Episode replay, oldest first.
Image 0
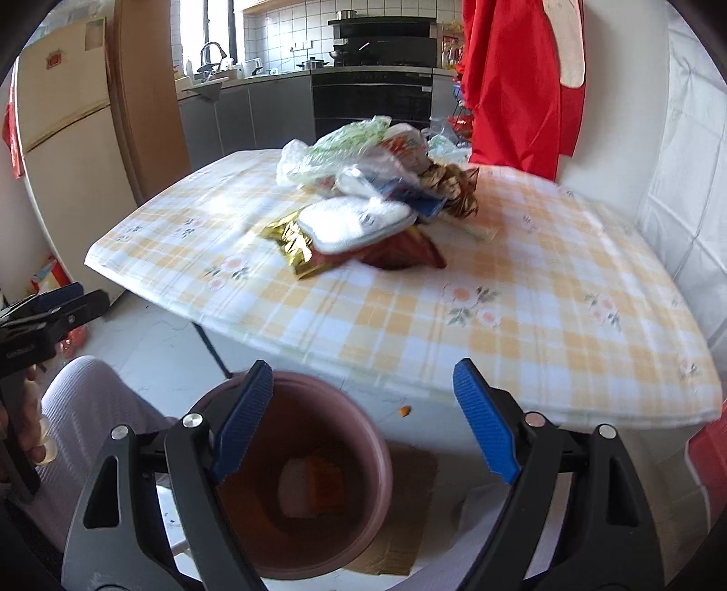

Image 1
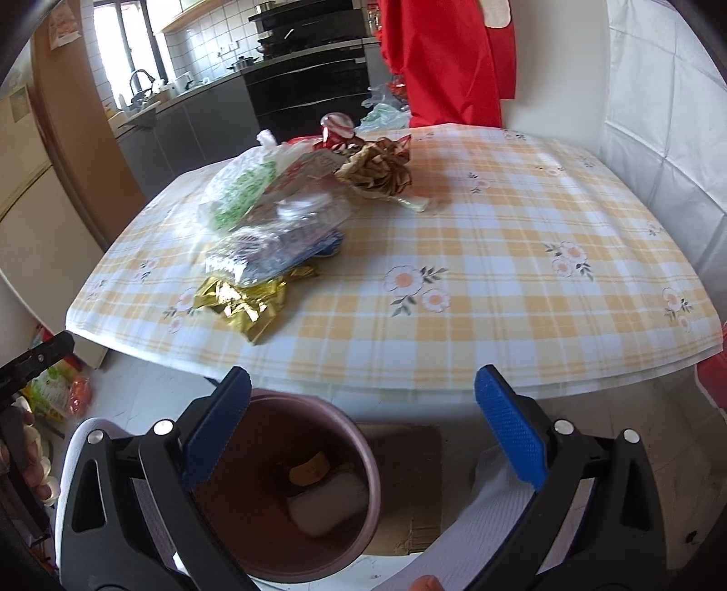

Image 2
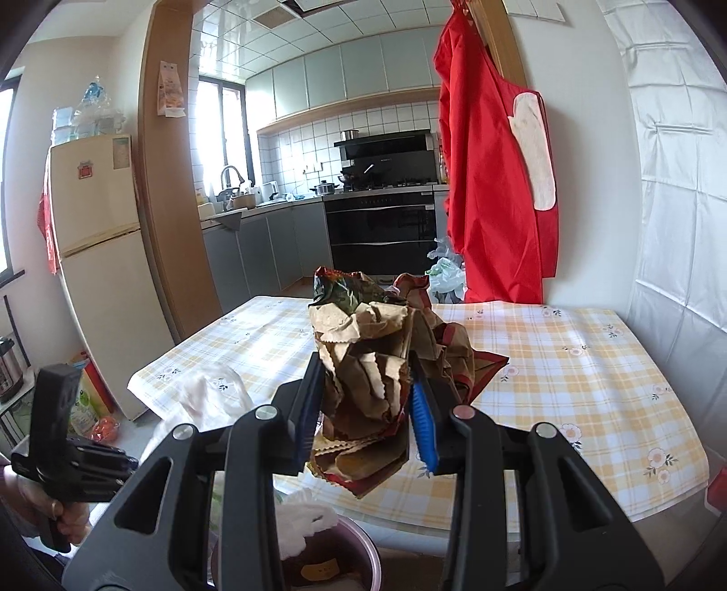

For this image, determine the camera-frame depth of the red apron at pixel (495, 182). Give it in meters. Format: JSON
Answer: {"estimate_m": 0.578}
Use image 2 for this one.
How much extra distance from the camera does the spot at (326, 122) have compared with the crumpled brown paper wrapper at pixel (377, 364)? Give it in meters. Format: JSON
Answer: {"estimate_m": 2.391}
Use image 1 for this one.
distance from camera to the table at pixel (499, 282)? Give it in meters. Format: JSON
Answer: {"estimate_m": 0.255}
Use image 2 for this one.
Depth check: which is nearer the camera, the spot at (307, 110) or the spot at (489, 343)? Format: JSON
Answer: {"estimate": "spot at (489, 343)"}
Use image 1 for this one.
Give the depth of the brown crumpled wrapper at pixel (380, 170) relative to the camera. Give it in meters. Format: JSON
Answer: {"estimate_m": 0.328}
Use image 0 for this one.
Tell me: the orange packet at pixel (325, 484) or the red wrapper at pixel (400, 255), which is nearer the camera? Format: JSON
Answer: {"estimate": "red wrapper"}
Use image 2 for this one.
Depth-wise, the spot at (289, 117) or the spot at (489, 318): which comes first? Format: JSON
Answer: {"estimate": "spot at (489, 318)"}
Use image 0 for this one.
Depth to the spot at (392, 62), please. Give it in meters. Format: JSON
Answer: {"estimate_m": 1.722}
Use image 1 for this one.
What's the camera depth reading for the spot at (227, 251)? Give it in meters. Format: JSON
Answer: {"estimate_m": 0.258}
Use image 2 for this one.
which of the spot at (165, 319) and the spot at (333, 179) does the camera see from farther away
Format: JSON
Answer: {"estimate": "spot at (333, 179)"}
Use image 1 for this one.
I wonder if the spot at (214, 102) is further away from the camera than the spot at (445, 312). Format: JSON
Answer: {"estimate": true}
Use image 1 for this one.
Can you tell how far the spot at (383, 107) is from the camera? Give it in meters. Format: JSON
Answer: {"estimate_m": 1.157}
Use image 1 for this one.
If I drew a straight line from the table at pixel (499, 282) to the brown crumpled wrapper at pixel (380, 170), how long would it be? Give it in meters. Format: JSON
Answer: {"estimate_m": 0.197}
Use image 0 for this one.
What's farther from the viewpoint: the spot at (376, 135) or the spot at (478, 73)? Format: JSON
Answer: {"estimate": "spot at (478, 73)"}
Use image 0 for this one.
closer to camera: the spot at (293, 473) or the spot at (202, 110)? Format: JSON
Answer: {"estimate": "spot at (293, 473)"}
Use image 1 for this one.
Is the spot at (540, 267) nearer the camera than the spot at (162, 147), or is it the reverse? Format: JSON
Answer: {"estimate": "spot at (540, 267)"}
